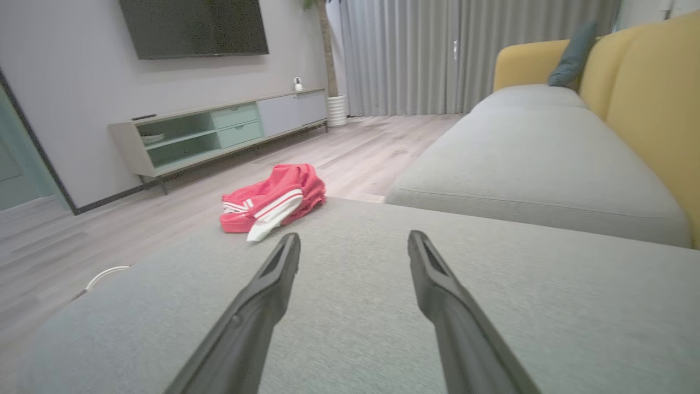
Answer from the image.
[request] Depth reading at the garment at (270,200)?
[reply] 0.43m
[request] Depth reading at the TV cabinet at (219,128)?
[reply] 2.14m
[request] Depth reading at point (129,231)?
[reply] 1.42m
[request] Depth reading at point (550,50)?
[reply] 2.03m
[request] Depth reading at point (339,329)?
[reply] 0.24m
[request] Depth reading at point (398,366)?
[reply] 0.20m
